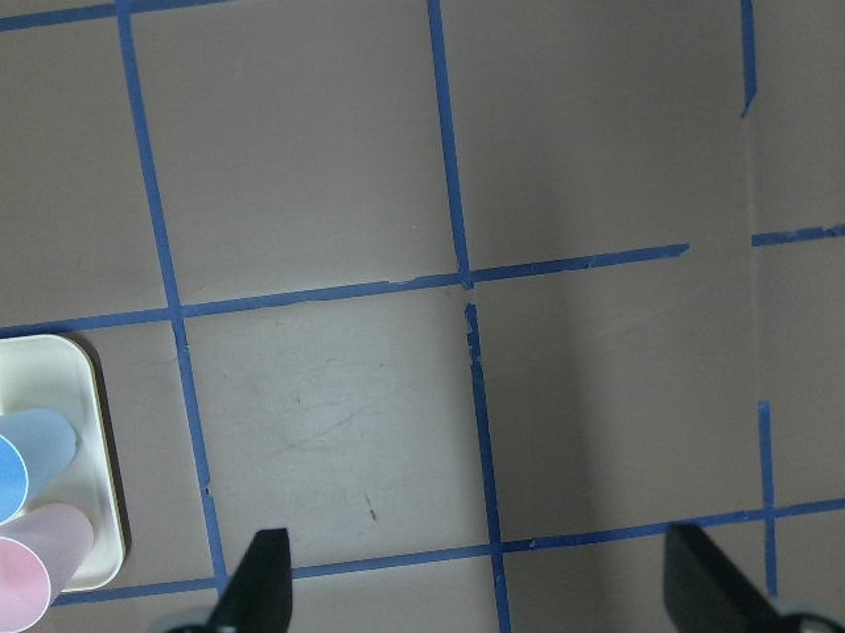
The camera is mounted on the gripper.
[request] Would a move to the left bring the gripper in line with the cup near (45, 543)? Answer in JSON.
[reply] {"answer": true}
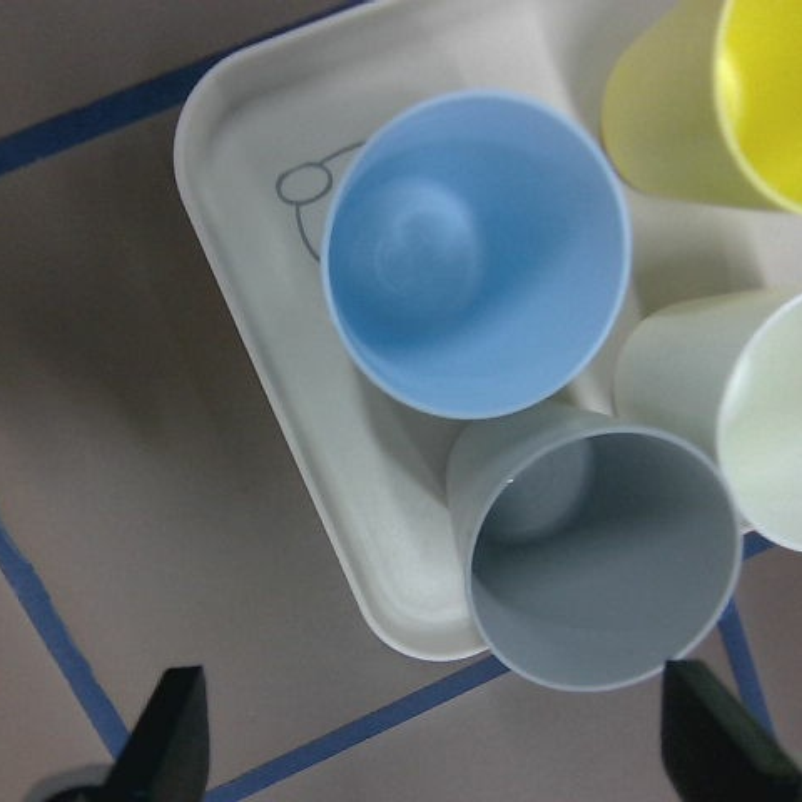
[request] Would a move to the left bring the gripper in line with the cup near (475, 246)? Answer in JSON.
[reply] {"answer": false}
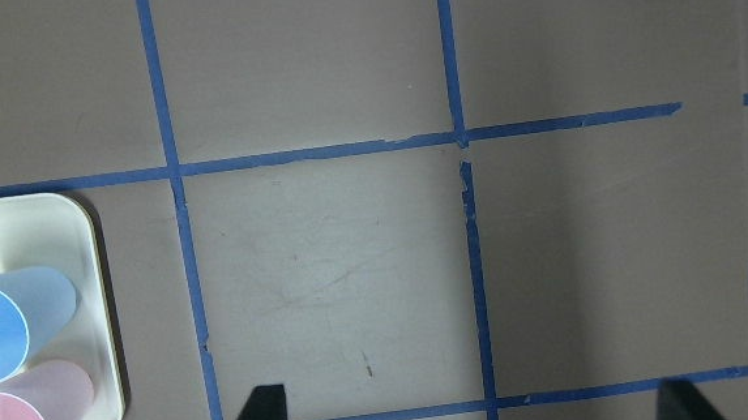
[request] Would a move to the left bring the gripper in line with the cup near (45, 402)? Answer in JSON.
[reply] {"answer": true}
